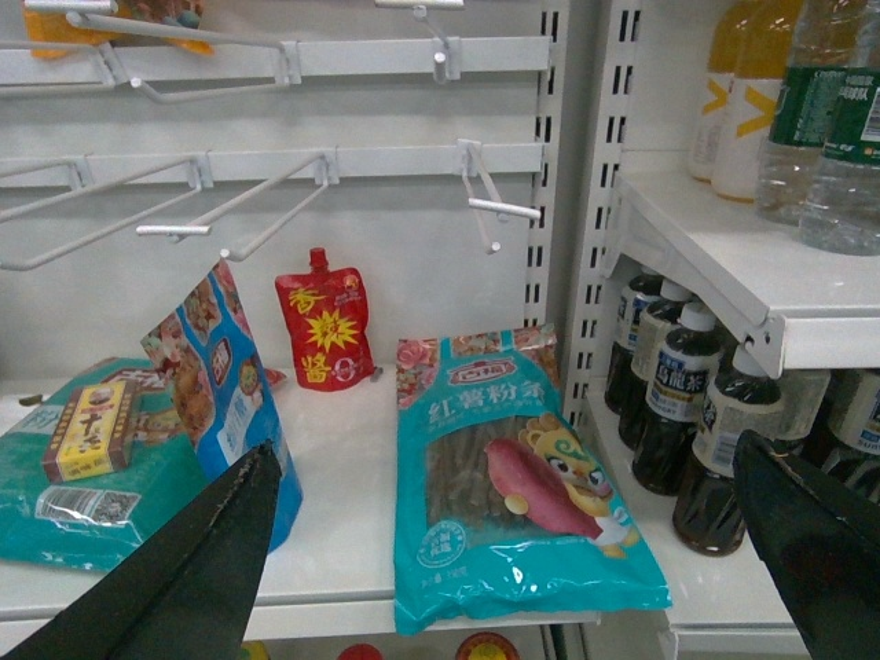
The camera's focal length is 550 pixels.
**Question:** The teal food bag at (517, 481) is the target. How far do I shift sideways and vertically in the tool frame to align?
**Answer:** right: 4.9 cm, down: 27.0 cm

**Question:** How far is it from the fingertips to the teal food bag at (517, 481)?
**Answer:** 38.4 cm

